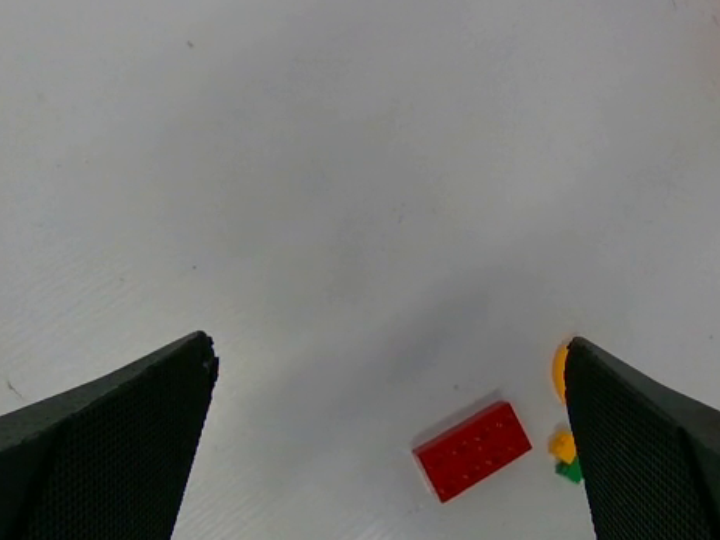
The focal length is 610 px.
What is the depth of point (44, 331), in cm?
33.7
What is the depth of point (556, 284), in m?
0.40
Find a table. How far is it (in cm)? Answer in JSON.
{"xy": [390, 356], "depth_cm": 37.2}
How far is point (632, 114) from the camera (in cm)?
43.1
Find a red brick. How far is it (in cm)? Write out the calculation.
Position in the image: (472, 449)
Opposite edges: (425, 476), (517, 419)
Apparent size = sqrt((517 - 425)^2 + (476 - 419)^2) = 108 px
Actual size ≈ 6.4 cm
Distance = focal length * actual size / apparent size = 610 * 6.4 / 108 = 36.1 cm
